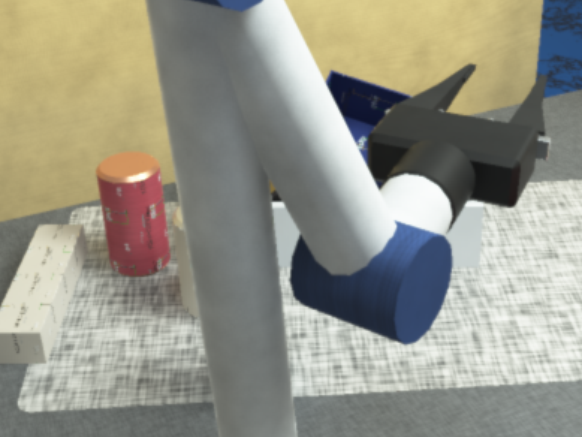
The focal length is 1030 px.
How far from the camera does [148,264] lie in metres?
1.103

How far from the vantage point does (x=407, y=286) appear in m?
0.519

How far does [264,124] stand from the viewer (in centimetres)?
47.9

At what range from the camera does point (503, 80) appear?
169.3 cm

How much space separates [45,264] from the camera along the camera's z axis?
1.071 meters

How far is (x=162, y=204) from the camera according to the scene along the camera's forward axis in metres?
1.093

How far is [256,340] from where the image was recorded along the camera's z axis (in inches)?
21.64
